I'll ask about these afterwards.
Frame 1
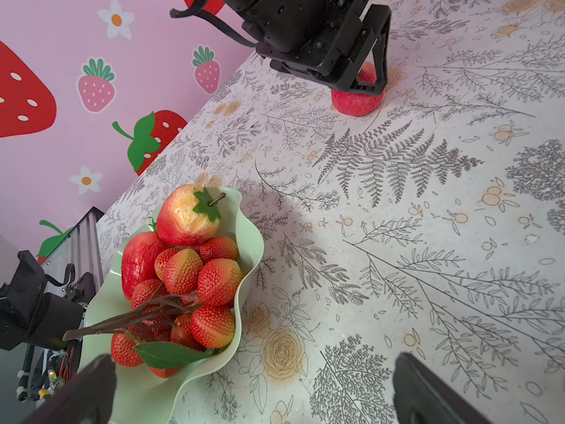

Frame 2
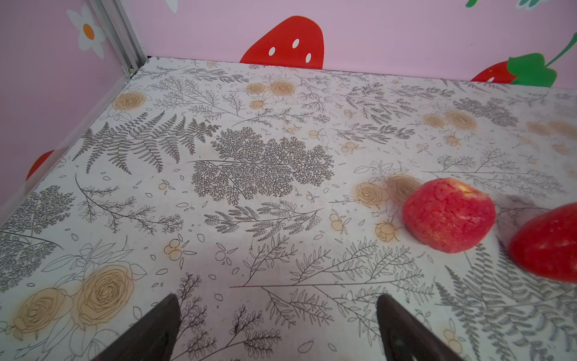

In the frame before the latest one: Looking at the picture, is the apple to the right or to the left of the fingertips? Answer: left
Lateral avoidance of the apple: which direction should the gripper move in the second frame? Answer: left
